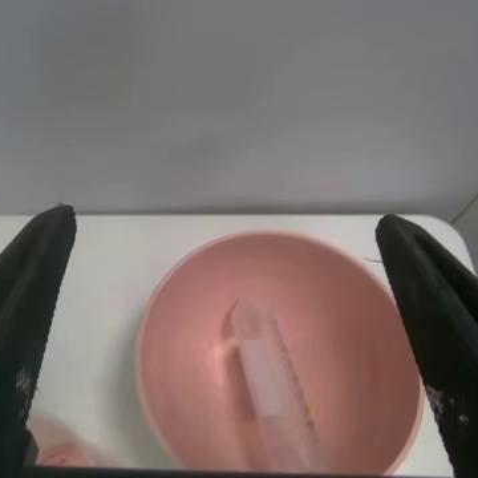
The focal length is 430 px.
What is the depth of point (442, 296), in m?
0.091
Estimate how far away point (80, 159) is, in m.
0.304
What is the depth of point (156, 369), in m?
0.237
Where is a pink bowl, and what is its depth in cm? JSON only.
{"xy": [165, 347], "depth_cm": 25.0}
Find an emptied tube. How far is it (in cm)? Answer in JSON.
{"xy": [266, 379], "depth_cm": 27.5}
